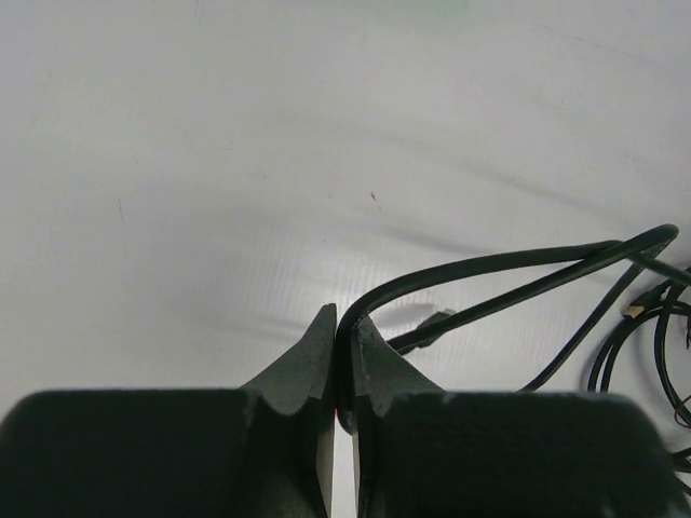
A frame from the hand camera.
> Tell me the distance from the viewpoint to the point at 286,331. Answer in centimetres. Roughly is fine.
Roughly 32 centimetres.
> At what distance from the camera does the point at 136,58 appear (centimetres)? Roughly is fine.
I'd say 31 centimetres.
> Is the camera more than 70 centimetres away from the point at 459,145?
No.
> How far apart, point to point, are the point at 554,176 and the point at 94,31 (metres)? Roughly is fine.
roughly 0.38 metres
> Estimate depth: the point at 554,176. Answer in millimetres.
I'd estimate 344 millimetres.
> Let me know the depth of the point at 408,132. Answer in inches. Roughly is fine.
Roughly 13 inches.
